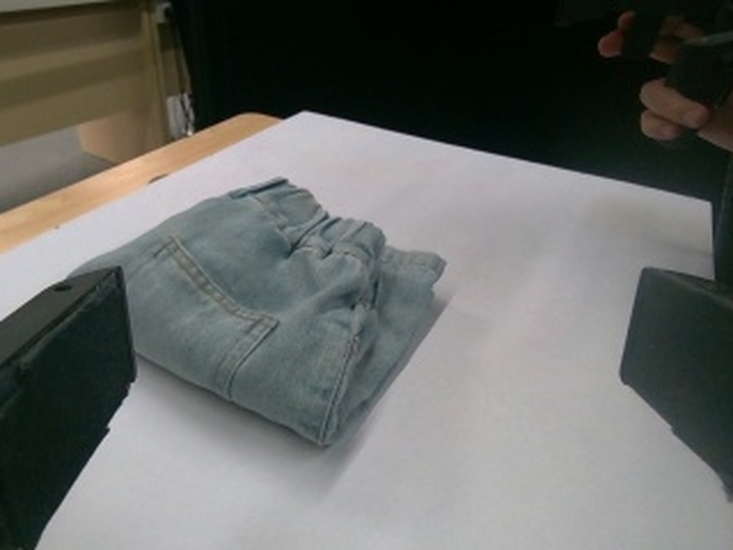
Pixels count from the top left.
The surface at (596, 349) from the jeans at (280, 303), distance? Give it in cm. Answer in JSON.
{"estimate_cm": 21.3}
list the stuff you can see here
folded denim clothing, a white-covered wooden table, two dark gripper jaws, and a hand holding something dark.
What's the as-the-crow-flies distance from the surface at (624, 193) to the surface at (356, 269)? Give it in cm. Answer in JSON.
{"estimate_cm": 38.1}
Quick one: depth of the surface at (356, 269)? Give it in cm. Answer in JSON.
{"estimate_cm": 28.9}
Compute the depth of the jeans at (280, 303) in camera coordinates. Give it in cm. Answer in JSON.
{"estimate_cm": 27.9}
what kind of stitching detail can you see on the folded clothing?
there are double rows of stitching outlining a pocket.
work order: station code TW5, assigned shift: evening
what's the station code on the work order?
TW5
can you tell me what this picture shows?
a folded piece of light blue denim sits on a white-covered table between two dark gripper jaws, with a person's hand holding something dark in the top right corner.
